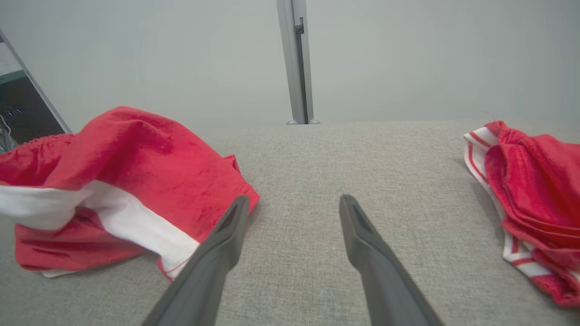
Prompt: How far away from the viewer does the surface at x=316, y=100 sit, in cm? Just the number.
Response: 64.9

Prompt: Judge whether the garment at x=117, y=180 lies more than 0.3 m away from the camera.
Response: no

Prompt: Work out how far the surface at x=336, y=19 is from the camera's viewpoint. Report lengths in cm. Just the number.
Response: 51.8

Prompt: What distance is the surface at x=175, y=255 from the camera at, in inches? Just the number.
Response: 5.8

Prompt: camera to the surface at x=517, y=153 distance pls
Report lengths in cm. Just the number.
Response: 15.5

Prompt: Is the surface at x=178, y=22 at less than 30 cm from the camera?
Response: no

